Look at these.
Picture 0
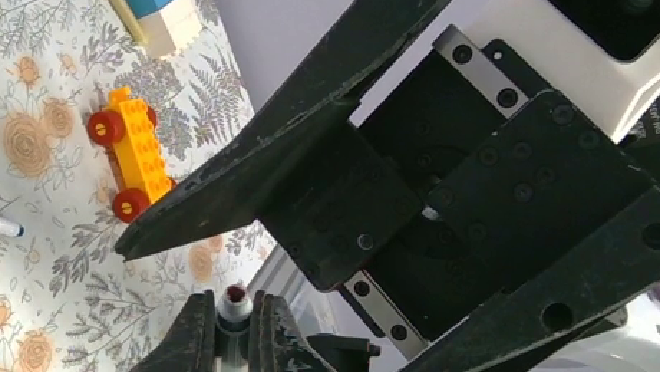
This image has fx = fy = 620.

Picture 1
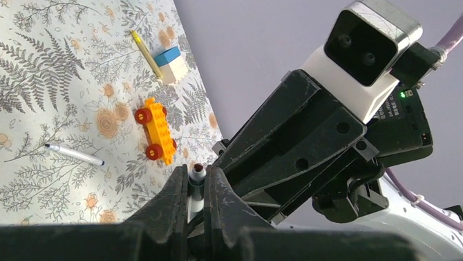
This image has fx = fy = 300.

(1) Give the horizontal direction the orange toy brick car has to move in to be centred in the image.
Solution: Right.
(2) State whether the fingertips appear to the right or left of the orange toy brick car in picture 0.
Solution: Right.
